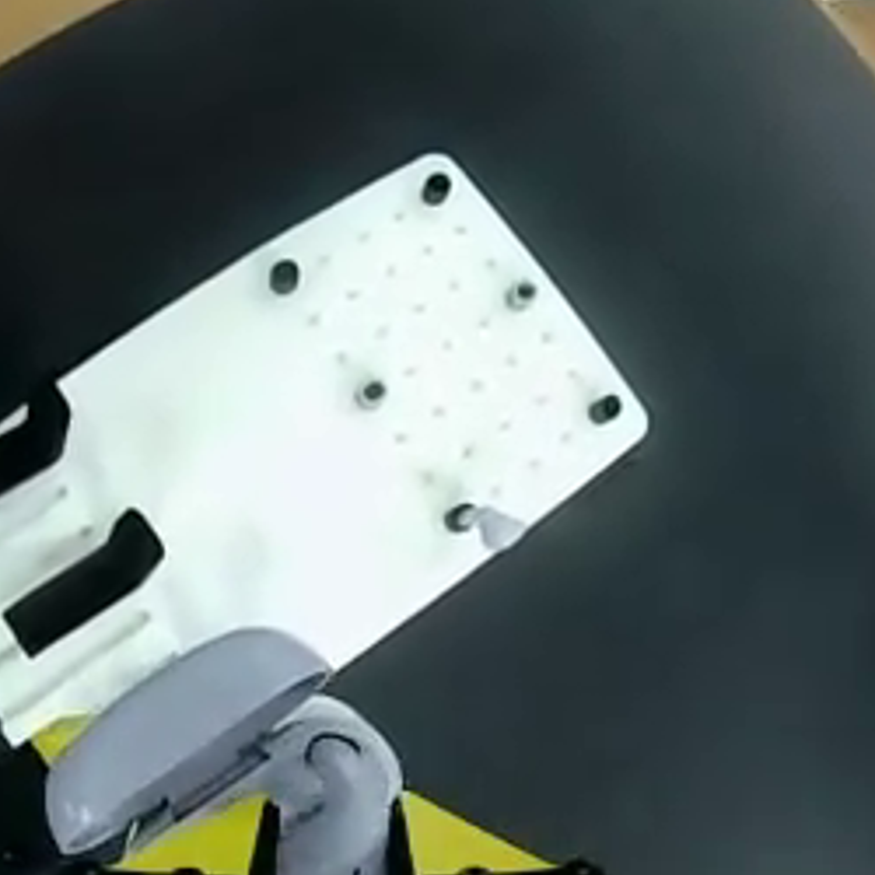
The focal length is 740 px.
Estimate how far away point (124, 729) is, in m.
0.093
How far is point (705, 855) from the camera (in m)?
0.305
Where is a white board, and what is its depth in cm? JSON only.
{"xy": [306, 421], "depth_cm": 28.9}
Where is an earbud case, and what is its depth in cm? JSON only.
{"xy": [204, 729], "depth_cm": 9.4}
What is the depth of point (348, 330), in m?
0.294
